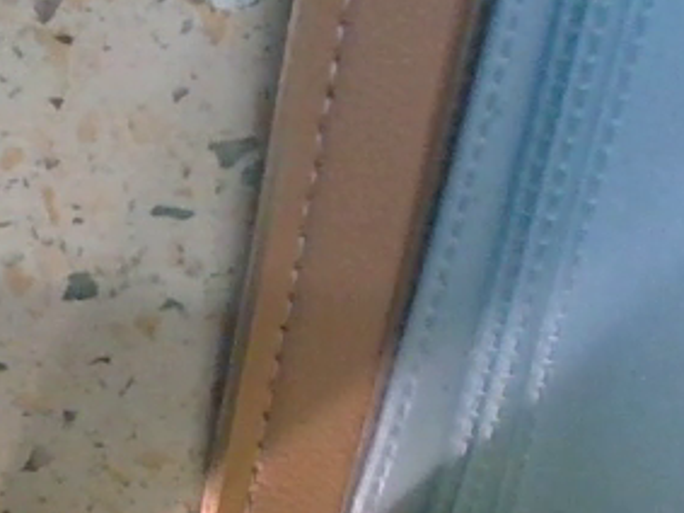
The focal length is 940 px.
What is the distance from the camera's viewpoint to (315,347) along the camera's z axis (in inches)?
3.26

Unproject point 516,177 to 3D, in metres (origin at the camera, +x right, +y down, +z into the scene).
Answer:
(0.014, -0.006, 0.079)

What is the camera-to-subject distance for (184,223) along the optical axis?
0.267 ft

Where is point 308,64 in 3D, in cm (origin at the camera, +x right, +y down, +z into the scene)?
(-0.3, -1.5, 7.5)

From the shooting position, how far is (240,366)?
0.083m

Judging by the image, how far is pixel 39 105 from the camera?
2.94 inches

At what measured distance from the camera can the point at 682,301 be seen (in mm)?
85

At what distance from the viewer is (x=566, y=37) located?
0.249 ft

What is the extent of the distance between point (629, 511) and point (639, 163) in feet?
0.110

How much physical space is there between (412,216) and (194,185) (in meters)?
0.019

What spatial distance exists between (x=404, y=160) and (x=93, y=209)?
26 mm

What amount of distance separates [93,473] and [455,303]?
0.119ft

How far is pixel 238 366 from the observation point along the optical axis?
0.272 ft

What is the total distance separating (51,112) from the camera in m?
0.075

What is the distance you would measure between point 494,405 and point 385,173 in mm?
23

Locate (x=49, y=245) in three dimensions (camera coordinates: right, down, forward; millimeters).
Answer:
(-25, -1, 78)

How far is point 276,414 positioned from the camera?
0.278 feet
